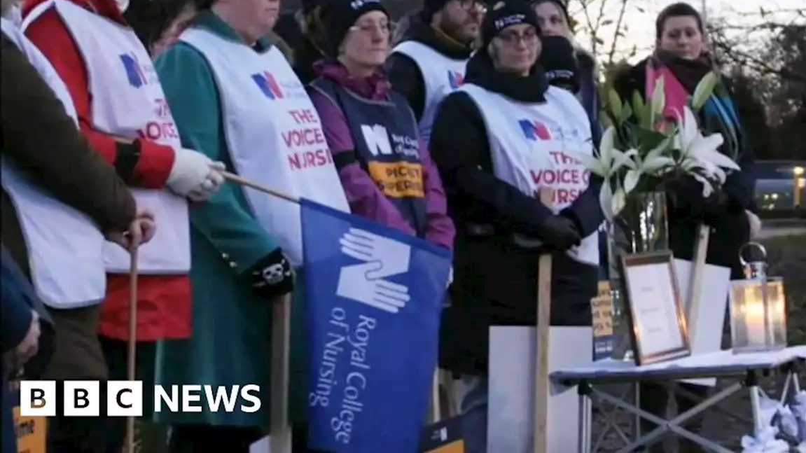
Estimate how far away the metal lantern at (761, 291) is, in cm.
530.9
